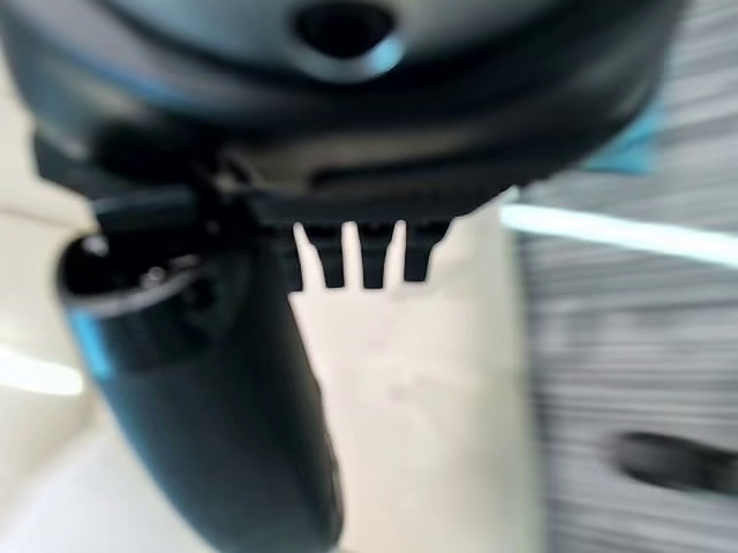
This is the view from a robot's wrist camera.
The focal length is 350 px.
- How far are point <63, 161> and point <227, 357> from each other?
(A) 1.6 inches
(B) 0.8 inches
(C) 0.4 inches
(D) 2.9 inches
- (A) 1.6 inches
- Where along the depth axis is point <183, 474>, counting from the camera?
(A) 1.5 inches
(B) 2.6 inches
- (B) 2.6 inches
- What is the true 3D distance from point <134, 372> to point <183, 474>?
(A) 1.0 inches
(B) 0.2 inches
(C) 0.3 inches
(D) 0.5 inches
- (A) 1.0 inches
- Depth of point <134, 372> from the viewer?
(A) 4.5 inches
(B) 2.2 inches
- (B) 2.2 inches
